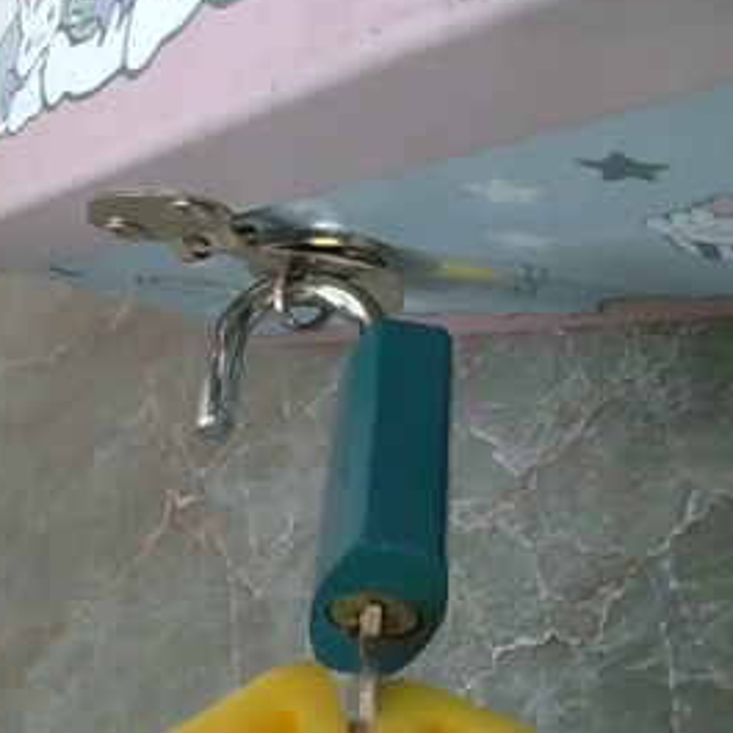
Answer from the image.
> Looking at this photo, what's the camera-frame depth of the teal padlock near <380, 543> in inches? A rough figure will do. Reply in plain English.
Close to 3 inches.
